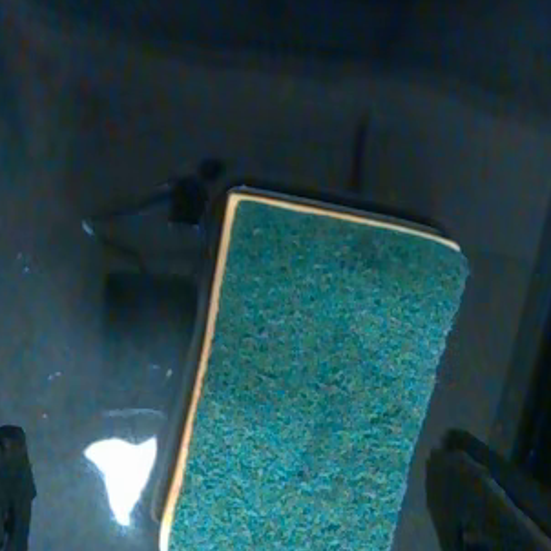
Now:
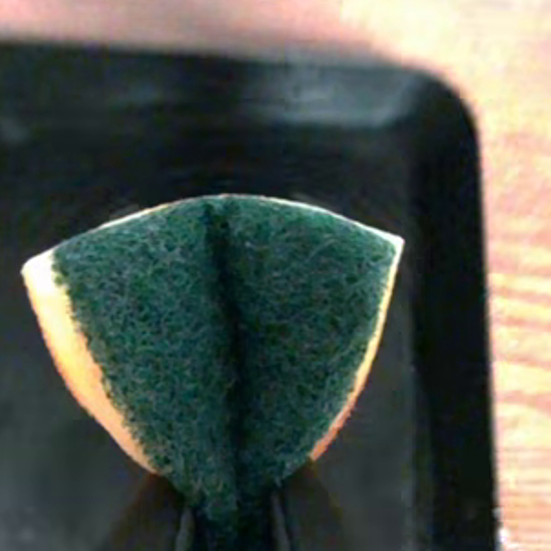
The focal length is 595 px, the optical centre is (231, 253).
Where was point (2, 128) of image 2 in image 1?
out of view
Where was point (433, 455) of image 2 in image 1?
out of view
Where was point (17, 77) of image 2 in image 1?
out of view
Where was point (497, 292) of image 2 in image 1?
out of view
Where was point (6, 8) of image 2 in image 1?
out of view
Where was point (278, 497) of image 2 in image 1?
on the gripper
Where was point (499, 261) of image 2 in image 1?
out of view
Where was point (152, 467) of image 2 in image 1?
on the gripper
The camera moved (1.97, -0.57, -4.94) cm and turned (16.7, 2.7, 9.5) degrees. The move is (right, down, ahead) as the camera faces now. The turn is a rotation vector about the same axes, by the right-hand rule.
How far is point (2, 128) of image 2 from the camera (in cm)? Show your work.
Match in image 1: out of view, so can't triangulate
Estimated depth ≈ 21.6 cm
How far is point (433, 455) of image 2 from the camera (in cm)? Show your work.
Match in image 1: out of view, so can't triangulate
Estimated depth ≈ 20.1 cm
